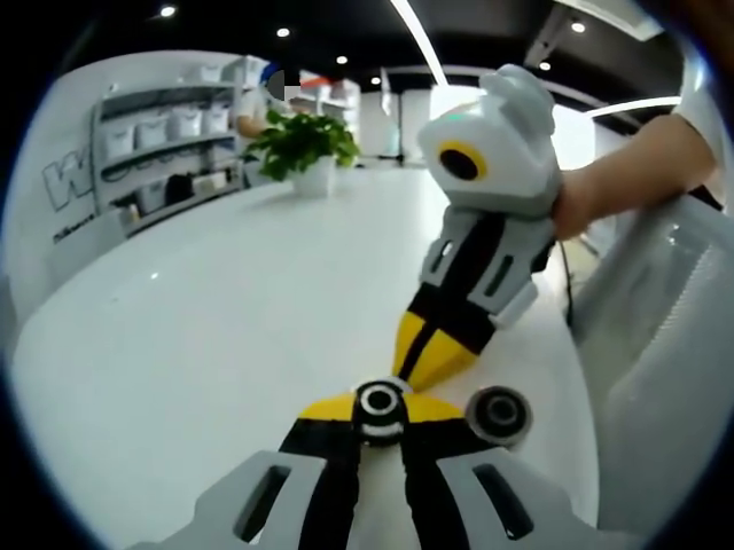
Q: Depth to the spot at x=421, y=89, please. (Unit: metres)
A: 3.84 m, roughly.
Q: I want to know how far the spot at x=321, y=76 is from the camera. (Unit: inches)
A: It's 119 in away.
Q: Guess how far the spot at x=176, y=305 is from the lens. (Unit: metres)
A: It's about 0.22 m away.
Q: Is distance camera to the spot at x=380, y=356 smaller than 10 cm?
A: nope
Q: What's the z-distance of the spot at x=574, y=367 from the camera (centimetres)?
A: 14 cm.
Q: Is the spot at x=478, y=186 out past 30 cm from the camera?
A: nope
